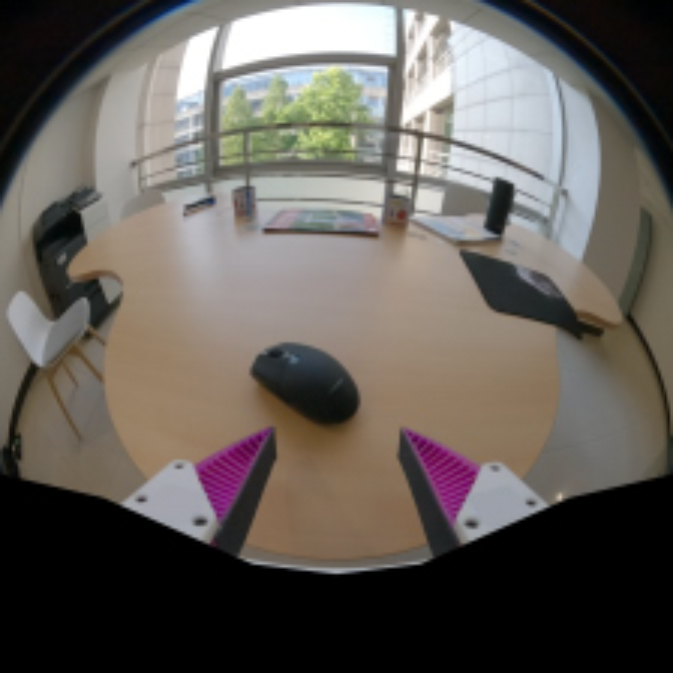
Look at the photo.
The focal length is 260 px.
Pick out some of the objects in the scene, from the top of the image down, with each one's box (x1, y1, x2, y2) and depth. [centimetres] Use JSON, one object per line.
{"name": "black cylindrical speaker", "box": [484, 177, 514, 234], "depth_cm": 64.3}
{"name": "white chair", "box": [442, 183, 490, 216], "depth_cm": 127.6}
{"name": "patterned mug", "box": [231, 186, 255, 219], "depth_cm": 64.6}
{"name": "white chair", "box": [120, 189, 165, 219], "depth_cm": 117.5}
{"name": "patterned mug", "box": [385, 195, 412, 225], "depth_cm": 59.5}
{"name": "colorful book", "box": [264, 210, 379, 237], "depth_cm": 62.1}
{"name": "colorful book", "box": [409, 213, 502, 243], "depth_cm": 66.2}
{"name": "black mouse pad", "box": [460, 249, 583, 340], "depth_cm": 44.4}
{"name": "black computer mouse", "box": [249, 343, 361, 424], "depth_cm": 21.9}

